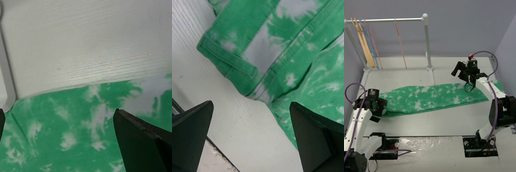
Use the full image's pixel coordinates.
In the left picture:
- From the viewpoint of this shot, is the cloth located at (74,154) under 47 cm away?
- yep
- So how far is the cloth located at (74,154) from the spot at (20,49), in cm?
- 19.2 cm
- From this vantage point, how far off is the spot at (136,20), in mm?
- 248 mm
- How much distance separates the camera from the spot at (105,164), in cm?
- 26.8 cm
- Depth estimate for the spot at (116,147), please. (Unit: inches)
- 10.3 in
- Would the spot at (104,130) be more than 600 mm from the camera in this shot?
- nope
